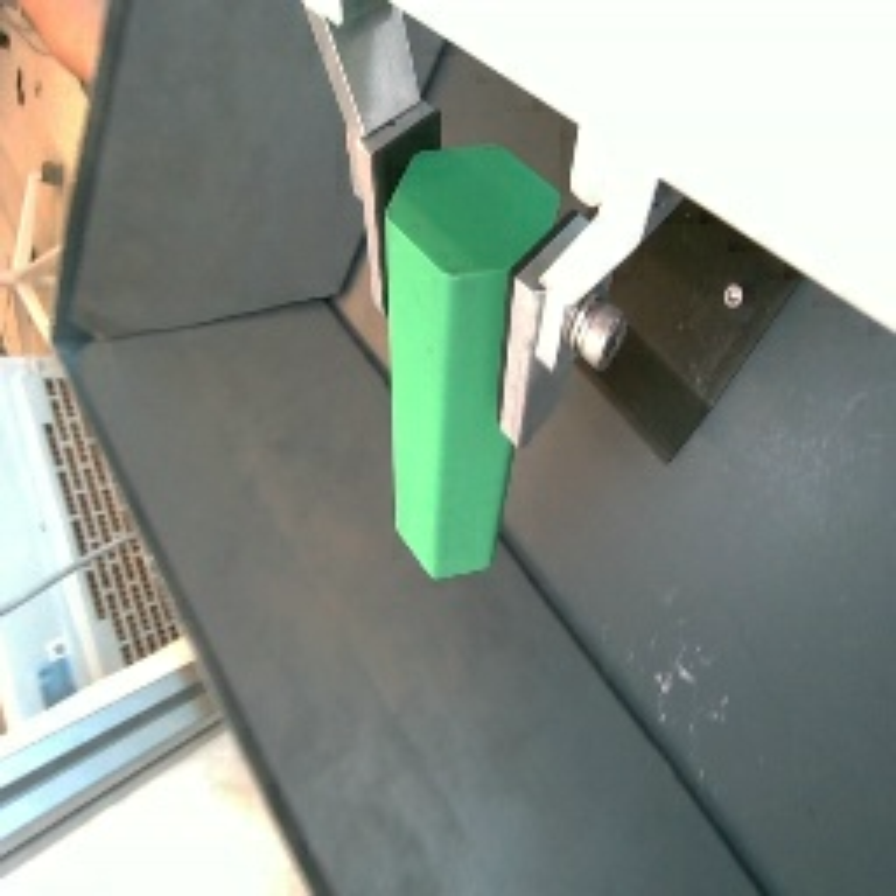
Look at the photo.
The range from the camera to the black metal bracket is 12.7 inches.
